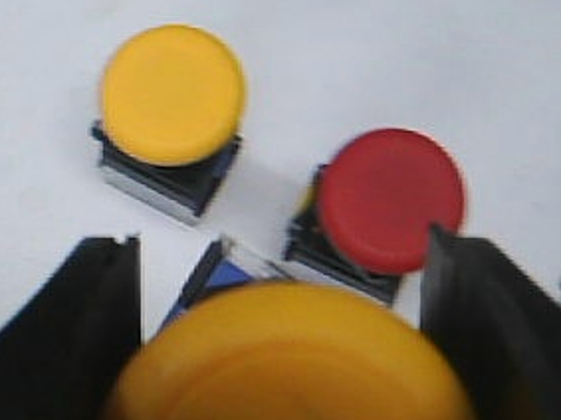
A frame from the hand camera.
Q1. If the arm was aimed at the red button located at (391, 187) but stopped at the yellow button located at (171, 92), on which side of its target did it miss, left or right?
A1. left

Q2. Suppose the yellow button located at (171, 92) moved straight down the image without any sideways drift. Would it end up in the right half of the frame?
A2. no

